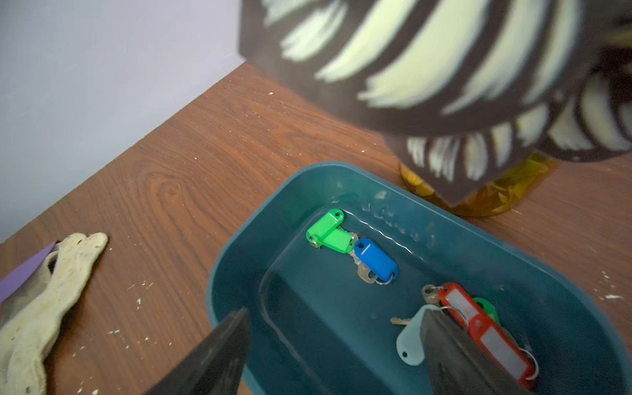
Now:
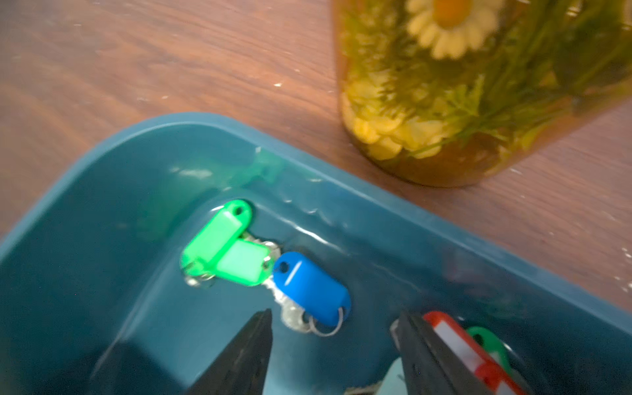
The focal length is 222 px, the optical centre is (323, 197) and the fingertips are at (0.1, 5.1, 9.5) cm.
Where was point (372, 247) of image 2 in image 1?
[414, 241]
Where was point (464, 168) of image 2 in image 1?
[478, 205]
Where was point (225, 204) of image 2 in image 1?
[330, 210]
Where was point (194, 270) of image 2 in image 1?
[312, 240]
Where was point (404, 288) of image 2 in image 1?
[432, 268]
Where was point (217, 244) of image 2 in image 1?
[325, 229]
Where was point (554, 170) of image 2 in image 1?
[548, 214]
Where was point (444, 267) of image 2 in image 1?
[461, 254]
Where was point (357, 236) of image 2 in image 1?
[406, 233]
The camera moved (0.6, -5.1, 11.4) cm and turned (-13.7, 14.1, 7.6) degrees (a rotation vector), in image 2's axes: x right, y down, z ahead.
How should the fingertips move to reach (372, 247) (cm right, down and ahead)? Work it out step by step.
Match in image 1: (414, 241)
Lens distortion: small
With the camera's turn undone = (414, 241) rotated by (13.7, -14.1, -7.6) degrees = (355, 178)
Parallax in y = 178 − 247 = -69 px
Pixels from centre = 178 − 197 = -19 px
Depth = (focal length × move down − pixels from centre × move ahead) / parallax = (222 × (-5.1) − (-19) × 11.4) / (-69) = (-1132.2 − (-216.6)) / (-69) = -915.6 / (-69) = 13.3 cm
Right of the camera ≈ 2.9 cm
Down from the camera ≈ 2.8 cm
Offset = (right, down, depth) − fingertips = (2.9, 2.8, 13.3) − (0.1, 5.1, 9.5) = (2.8, -2.3, 3.8) cm
Would the fingertips close on that exact spot? no
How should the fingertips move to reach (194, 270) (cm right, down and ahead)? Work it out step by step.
Match in image 1: (312, 240)
Lens distortion: small
With the camera's turn undone = (312, 240) rotated by (13.7, -14.1, -7.6) degrees = (259, 192)
Parallax in y = 192 − 270 = -78 px
Pixels from centre = 192 − 197 = -5 px
Depth = (focal length × move down − pixels from centre × move ahead) / parallax = (222 × (-5.1) − (-5) × 11.4) / (-78) = (-1132.2 − (-57)) / (-78) = -1075.2 / (-78) = 13.8 cm
Right of the camera ≈ -8.1 cm
Down from the camera ≈ 4.2 cm
Offset = (right, down, depth) − fingertips = (-8.1, 4.2, 13.8) − (0.1, 5.1, 9.5) = (-8.2, -0.9, 4.3) cm
Would the fingertips close on that exact spot? no
